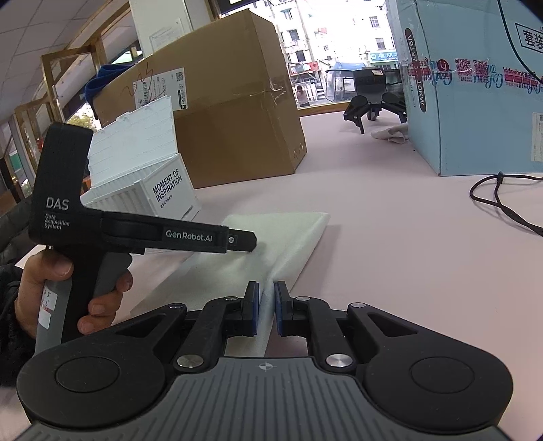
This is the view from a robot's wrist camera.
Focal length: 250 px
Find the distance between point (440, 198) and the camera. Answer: 23.9 cm.
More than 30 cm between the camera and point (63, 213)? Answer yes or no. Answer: No.
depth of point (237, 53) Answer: 31.8 cm.
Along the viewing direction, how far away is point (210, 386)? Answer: 4.7 cm.
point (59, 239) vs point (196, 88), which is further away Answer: Point (196, 88).
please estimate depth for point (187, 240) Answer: 15.3 cm.
